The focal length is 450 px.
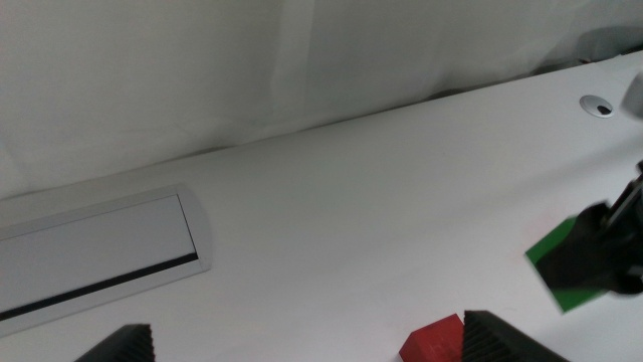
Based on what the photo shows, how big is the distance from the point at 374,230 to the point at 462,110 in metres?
0.227

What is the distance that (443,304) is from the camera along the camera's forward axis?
459 mm

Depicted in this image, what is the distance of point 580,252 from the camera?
25.9cm

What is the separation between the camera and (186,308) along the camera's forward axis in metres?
0.447

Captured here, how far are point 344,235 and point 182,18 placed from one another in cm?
26.8

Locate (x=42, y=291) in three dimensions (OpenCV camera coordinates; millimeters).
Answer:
(-275, 104, 443)

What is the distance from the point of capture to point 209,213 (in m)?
0.510

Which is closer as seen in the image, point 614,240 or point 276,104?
point 614,240

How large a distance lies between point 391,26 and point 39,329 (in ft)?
1.592

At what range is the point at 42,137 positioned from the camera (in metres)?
0.433

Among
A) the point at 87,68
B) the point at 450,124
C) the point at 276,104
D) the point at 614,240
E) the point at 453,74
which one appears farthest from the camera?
the point at 453,74

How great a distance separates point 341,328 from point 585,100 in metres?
0.470

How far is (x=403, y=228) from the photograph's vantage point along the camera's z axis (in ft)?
1.662

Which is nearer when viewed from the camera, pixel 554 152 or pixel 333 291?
pixel 333 291

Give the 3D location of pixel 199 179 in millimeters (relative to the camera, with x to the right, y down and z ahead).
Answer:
(-149, -5, 535)

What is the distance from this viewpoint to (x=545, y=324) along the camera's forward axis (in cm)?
45.0

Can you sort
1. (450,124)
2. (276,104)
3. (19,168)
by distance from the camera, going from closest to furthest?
(19,168), (276,104), (450,124)

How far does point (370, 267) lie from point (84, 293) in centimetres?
28.3

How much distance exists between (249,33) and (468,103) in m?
0.322

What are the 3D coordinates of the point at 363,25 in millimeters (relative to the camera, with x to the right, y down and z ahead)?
(42, -180, 519)

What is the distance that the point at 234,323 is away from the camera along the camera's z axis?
441mm

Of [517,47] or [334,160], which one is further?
[517,47]

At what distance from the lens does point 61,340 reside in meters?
0.419
